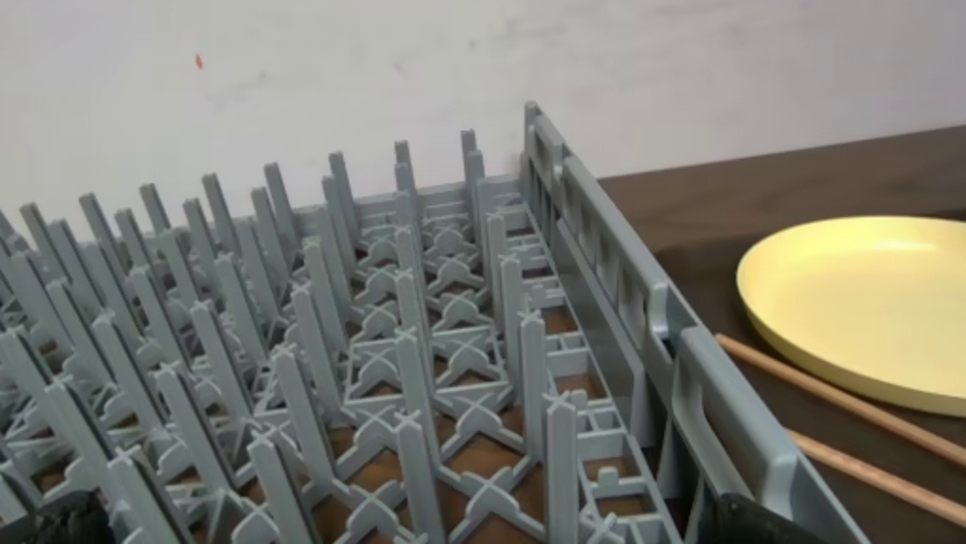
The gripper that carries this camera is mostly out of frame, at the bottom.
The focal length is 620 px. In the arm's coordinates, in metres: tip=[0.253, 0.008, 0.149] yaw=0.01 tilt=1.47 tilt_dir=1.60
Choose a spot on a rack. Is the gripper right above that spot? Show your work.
Rack: pixel (357, 388)
Where the gripper would land: below the picture
Error right in the picture ≈ -0.048 m
Error up in the picture ≈ 0.223 m
Picture right, in the arm's axes = (cos(yaw), sin(yaw)) = (cos(0.01), sin(0.01)) = (1.000, 0.010)
Picture up, in the arm's axes = (-sin(yaw), cos(yaw)) = (-0.010, 1.000)
Move = error right × picture right + error up × picture up = -0.048 × (1.000, 0.010) + 0.223 × (-0.010, 1.000) = (-0.050, 0.223) m
New position = tip + move = (0.253, 0.008) + (-0.050, 0.223) = (0.203, 0.231) m
Distance to move = √((-0.050)² + 0.223²) = 0.229 m
Lined up (within 0.02 m)? 0.229 ≥ 0.02, so no
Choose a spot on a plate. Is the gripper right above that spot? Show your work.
Plate: pixel (883, 301)
Where the gripper would land: below the picture
Error right in the picture ≈ 0.266 m
Error up in the picture ≈ 0.245 m
Picture right, in the arm's axes = (cos(yaw), sin(yaw)) = (cos(0.01), sin(0.01)) = (1.000, 0.010)
Picture up, in the arm's axes = (-sin(yaw), cos(yaw)) = (-0.010, 1.000)
Move = error right × picture right + error up × picture up = 0.266 × (1.000, 0.010) + 0.245 × (-0.010, 1.000) = (0.264, 0.248) m
New position = tip + move = (0.253, 0.008) + (0.264, 0.248) = (0.517, 0.256) m
Distance to move = √(0.264² + 0.248²) = 0.362 m
Lined up (within 0.02 m)? 0.362 ≥ 0.02, so no
